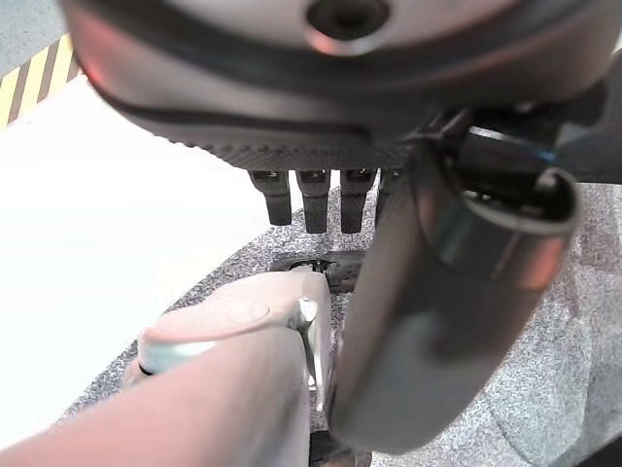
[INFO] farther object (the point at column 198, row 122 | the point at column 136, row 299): point at column 136, row 299
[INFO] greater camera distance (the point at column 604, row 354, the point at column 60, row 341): point at column 604, row 354
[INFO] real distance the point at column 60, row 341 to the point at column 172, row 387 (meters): 0.503
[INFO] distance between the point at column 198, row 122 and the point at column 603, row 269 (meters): 0.705
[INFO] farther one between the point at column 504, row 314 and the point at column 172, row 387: point at column 172, row 387
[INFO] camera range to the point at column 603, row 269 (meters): 0.526
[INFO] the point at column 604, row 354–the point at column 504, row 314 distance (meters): 0.671
